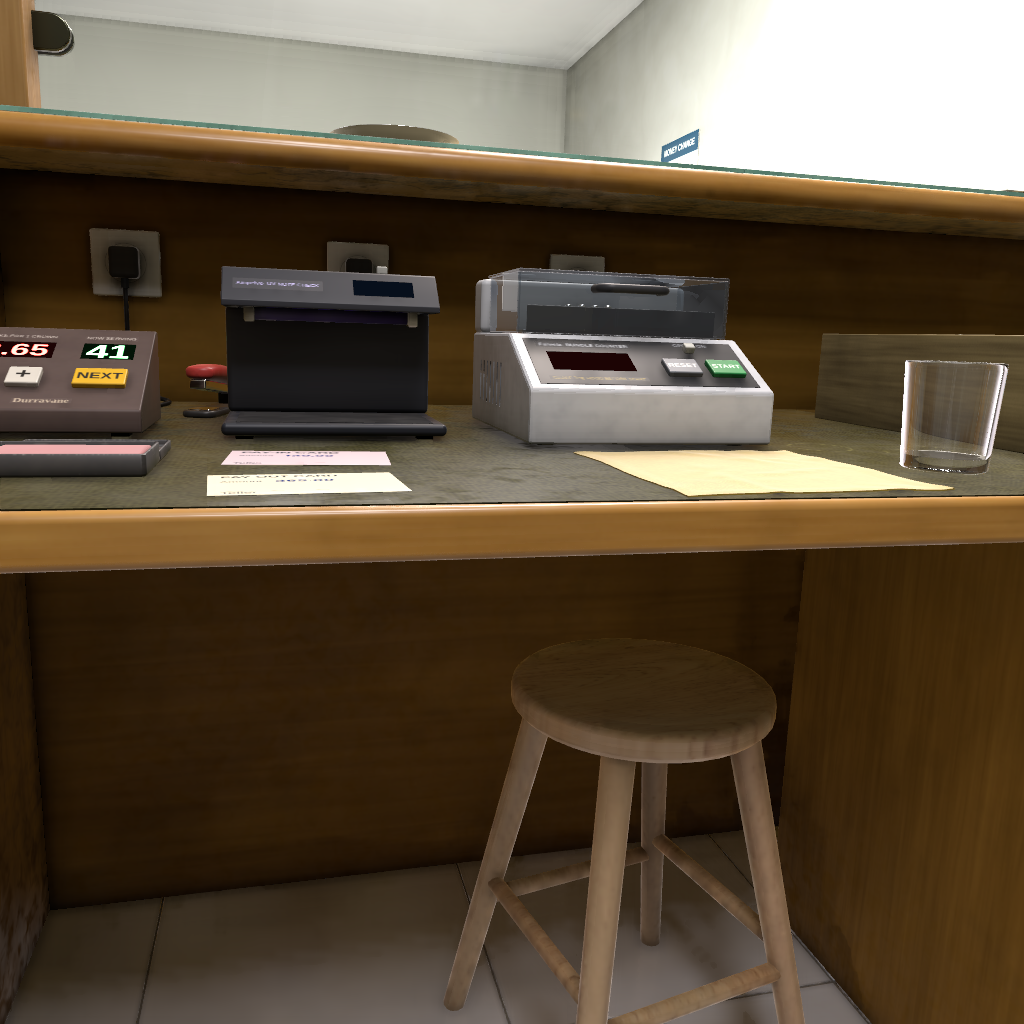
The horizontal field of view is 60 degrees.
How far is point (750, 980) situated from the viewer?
0.975 meters

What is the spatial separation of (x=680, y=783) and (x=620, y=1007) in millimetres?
446

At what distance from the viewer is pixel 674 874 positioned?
1.457m

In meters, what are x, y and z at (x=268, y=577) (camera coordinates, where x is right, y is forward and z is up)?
(-0.354, 1.300, -0.095)

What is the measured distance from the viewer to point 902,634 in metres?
1.077

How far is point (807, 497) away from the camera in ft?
2.004

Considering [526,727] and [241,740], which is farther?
[241,740]

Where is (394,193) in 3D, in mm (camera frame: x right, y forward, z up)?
(-161, 1223, 436)

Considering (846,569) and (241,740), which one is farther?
(241,740)

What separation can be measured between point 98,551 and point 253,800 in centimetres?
97.8

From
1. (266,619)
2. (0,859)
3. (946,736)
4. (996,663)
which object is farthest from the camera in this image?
(266,619)

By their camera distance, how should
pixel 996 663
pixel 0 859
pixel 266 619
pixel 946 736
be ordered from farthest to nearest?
pixel 266 619 > pixel 0 859 > pixel 946 736 > pixel 996 663

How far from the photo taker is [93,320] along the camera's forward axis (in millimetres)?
1178

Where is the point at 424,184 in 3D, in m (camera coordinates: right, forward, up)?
(-0.112, 1.141, 0.419)

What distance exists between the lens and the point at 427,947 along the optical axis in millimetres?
1264

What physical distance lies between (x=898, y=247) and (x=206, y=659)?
125.8 cm

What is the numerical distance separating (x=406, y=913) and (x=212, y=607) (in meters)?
0.541

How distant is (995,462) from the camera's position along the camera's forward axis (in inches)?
33.05

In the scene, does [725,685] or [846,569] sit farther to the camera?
[846,569]

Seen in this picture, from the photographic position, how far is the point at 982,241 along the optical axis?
1.482m

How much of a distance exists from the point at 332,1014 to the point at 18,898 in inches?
17.27

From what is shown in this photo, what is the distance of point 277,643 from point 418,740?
0.273 metres

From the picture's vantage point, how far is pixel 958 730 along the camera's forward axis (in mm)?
990
